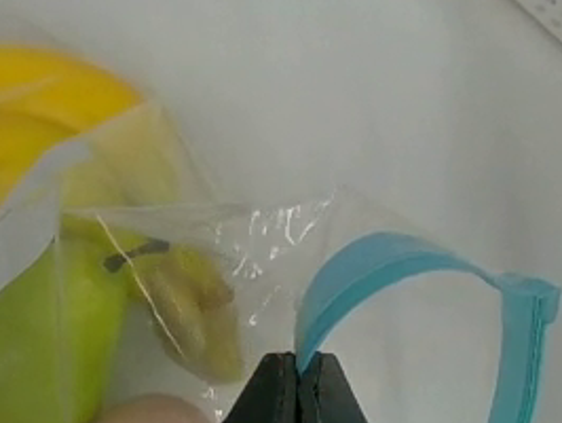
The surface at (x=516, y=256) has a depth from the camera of 39.1 centimetres.
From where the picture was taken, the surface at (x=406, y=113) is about 39.0 centimetres away.
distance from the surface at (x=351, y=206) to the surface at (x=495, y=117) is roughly 9.4 centimetres
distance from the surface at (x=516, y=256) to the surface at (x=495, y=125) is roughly 6.5 centimetres
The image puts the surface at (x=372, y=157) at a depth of 37.9 centimetres.
